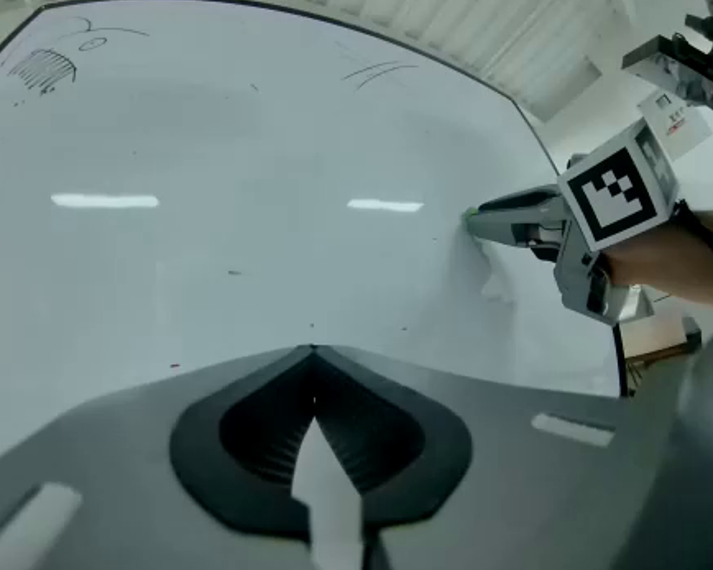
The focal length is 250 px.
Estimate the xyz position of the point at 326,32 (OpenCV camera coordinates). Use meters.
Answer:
(-0.035, -0.423, 0.282)

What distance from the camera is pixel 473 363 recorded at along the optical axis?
0.243 m

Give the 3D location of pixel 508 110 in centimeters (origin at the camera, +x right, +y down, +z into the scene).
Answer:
(44.9, -45.6, 54.5)

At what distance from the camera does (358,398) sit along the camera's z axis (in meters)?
0.089

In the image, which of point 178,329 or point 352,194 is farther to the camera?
point 352,194

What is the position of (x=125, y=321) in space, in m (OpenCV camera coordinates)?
(-0.141, 0.031, 0.118)

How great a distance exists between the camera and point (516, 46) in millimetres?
1425

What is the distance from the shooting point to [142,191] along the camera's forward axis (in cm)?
13.2

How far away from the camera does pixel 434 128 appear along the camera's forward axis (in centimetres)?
32.3

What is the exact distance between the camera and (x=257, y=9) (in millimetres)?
227

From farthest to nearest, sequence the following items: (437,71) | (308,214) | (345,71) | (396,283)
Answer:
(437,71)
(345,71)
(396,283)
(308,214)

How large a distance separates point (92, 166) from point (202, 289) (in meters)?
0.140

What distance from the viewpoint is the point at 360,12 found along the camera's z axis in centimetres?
108.1

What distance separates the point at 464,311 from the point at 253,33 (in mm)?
445

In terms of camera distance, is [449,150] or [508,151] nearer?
[449,150]

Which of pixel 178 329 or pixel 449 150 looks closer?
pixel 178 329

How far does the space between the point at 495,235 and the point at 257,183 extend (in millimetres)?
246

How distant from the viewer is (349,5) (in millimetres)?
1027

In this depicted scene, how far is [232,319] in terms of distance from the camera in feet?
0.499

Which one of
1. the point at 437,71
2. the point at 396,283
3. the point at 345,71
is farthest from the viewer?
the point at 437,71

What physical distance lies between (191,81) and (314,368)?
287 mm

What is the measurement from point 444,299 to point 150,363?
0.796ft

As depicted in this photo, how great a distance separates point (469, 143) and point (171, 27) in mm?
486
